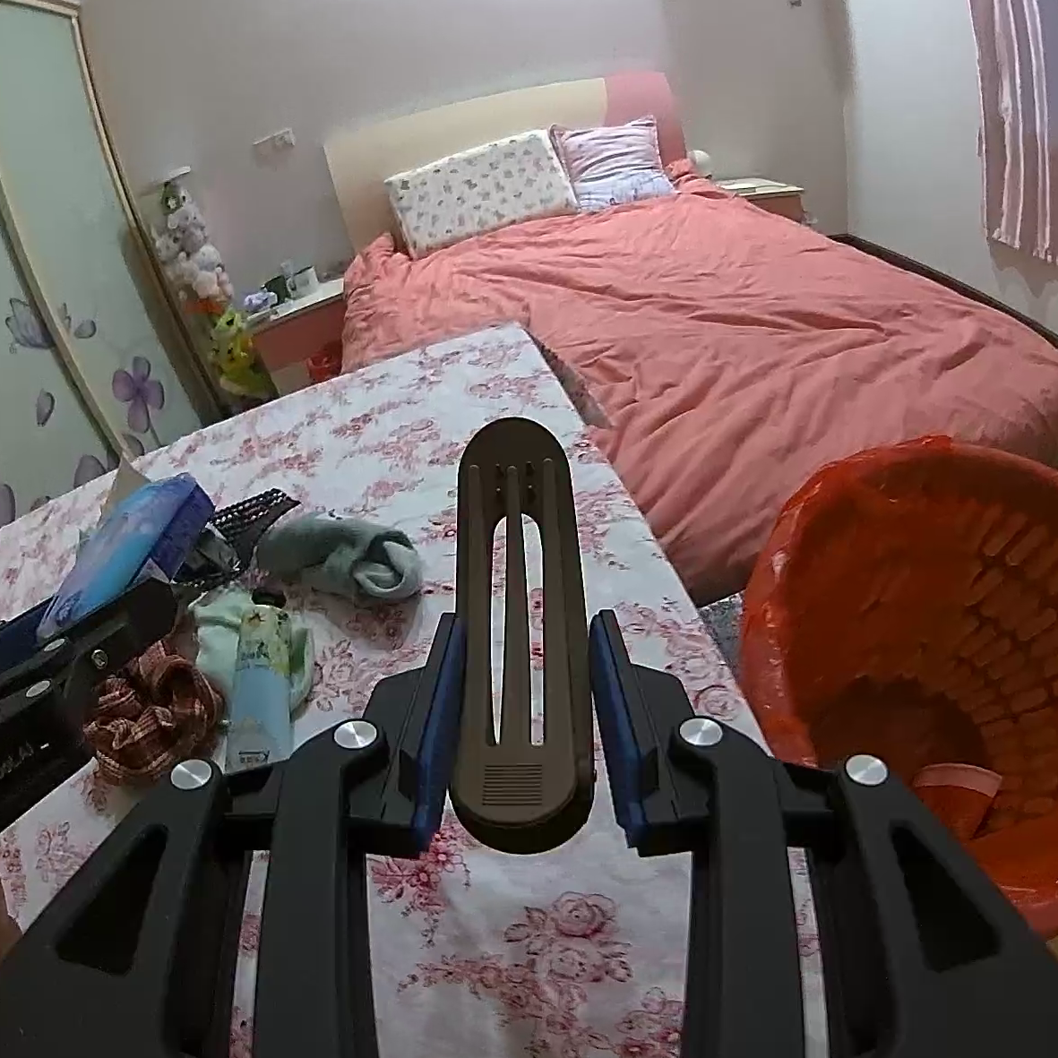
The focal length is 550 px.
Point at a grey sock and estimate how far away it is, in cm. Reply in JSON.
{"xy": [344, 555], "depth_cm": 25.5}
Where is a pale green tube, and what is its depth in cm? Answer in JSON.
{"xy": [259, 699], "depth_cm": 20.3}
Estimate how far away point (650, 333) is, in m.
1.02
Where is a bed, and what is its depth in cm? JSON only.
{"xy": [756, 330], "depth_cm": 96.4}
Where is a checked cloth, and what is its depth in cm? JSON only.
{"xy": [150, 716], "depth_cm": 19.4}
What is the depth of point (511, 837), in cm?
8.7
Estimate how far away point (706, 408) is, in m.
0.79
